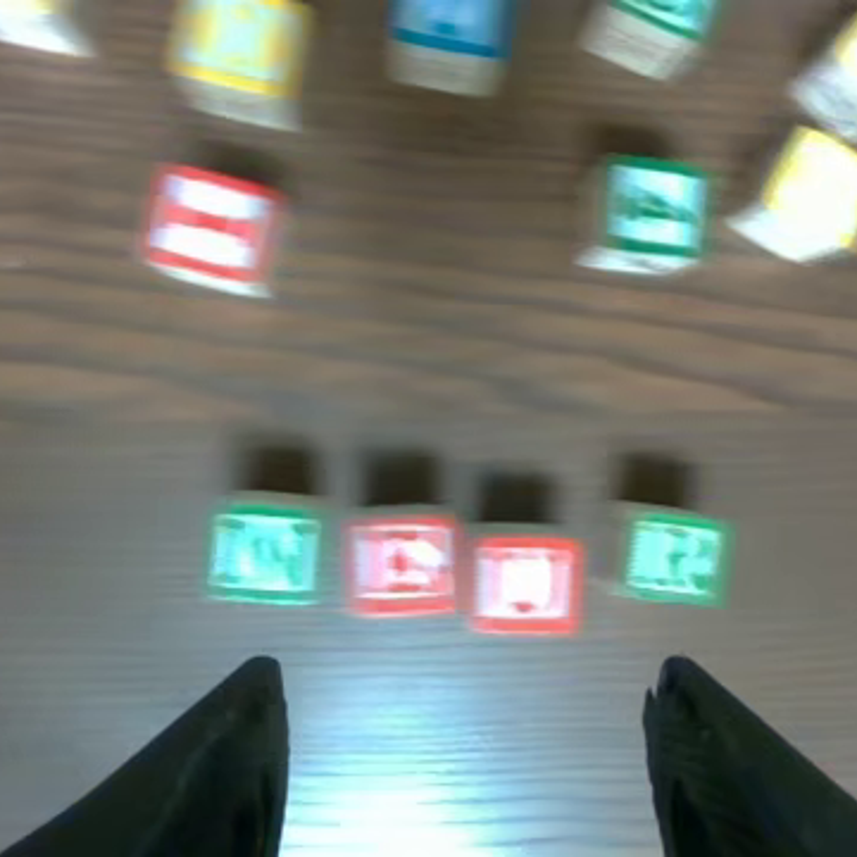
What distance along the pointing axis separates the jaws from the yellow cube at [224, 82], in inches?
Projected onto the approach axis, the distance from the fingertips to the yellow cube at [224, 82] comes to 7.1 in.
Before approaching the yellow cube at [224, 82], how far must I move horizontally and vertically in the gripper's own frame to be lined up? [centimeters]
The alignment correction needed for the yellow cube at [224, 82] in the tool frame is 7.0 cm left and 6.4 cm up.
